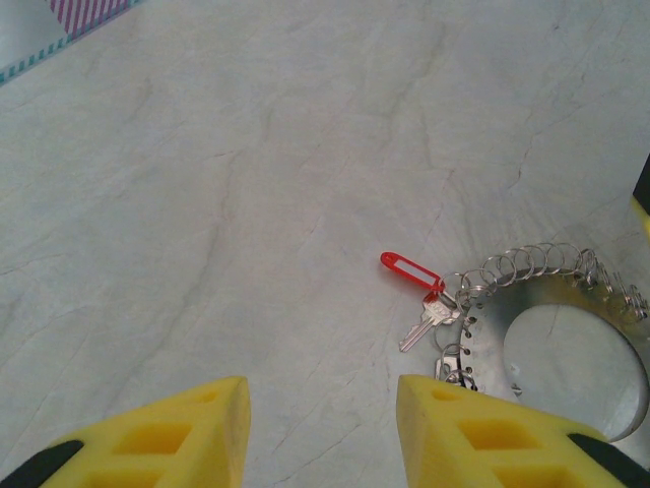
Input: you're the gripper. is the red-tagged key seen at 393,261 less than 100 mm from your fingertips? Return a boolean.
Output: False
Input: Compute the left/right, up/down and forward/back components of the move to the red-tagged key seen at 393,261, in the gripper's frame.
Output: Right 53 mm, down 64 mm and forward 184 mm
